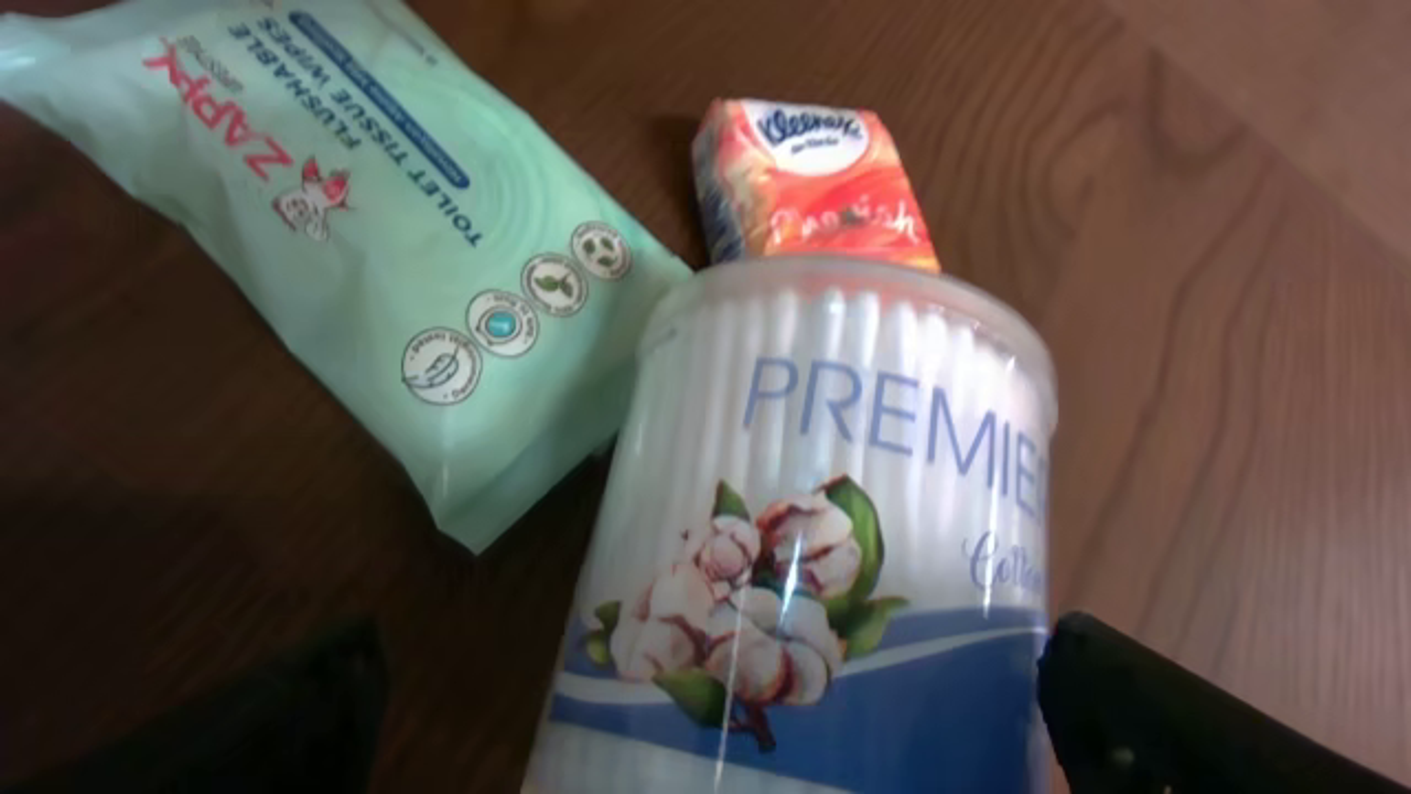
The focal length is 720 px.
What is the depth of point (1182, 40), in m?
0.362
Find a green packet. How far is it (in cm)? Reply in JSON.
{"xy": [444, 265], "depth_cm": 13.7}
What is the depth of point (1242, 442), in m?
0.256
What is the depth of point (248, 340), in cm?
14.4
